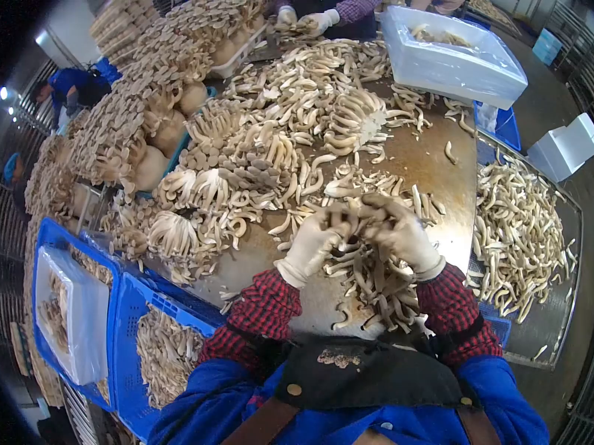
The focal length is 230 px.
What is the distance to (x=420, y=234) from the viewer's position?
0.31 meters

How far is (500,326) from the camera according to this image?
736 mm

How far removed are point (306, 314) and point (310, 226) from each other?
261mm

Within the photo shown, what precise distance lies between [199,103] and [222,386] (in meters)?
0.79

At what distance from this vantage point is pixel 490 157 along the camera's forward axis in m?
0.63

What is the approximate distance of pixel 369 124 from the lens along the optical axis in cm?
52.2

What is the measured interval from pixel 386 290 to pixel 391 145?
39.4cm

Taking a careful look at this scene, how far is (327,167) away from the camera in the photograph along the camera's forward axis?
59.2cm

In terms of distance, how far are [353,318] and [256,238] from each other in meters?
0.31

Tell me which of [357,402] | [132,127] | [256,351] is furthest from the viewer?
[132,127]

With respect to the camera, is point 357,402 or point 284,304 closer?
point 357,402

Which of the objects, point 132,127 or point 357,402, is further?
point 132,127

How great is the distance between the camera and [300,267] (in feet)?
1.14

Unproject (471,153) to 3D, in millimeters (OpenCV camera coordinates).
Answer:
(524, -222, 524)

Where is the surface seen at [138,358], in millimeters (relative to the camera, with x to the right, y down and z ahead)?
(-558, 443, 531)

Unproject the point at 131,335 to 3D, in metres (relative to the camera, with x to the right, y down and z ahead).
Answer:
(-0.548, 0.348, 0.528)

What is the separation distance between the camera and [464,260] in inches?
17.72

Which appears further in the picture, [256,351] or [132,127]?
[132,127]

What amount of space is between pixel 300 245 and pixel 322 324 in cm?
24.4

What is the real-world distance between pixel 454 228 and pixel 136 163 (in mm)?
855

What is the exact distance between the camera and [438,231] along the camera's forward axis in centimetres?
48.3

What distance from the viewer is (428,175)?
53.3 centimetres

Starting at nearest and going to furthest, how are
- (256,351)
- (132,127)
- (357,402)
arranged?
(357,402), (256,351), (132,127)
